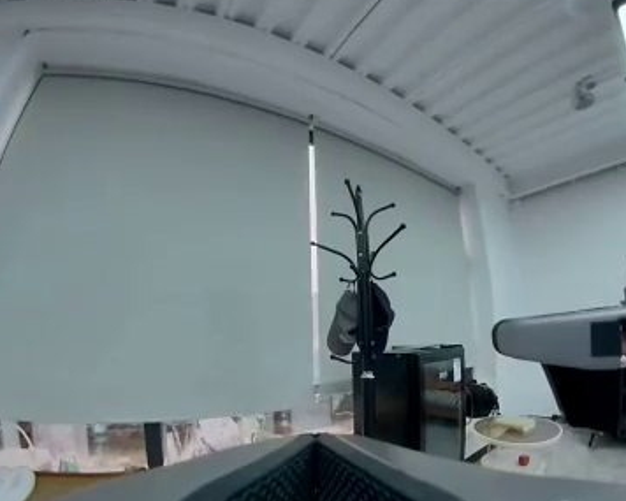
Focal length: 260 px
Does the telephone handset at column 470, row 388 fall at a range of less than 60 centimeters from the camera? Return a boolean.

not in frame

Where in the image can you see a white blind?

column 139, row 264

